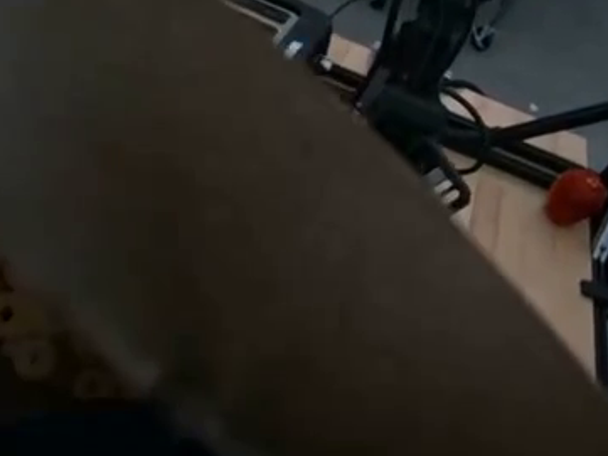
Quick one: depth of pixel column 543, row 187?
86.0 cm.
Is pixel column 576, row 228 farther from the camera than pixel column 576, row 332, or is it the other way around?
Pixel column 576, row 228.
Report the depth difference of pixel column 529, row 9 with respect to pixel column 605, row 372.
221.4 cm.
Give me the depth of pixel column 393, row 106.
44.6 cm.
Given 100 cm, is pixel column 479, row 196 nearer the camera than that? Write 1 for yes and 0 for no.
1
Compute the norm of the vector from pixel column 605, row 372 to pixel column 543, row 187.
31.4 cm.
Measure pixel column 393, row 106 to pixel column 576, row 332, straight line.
45.2 cm.
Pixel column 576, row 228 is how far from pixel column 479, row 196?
16.6 cm.
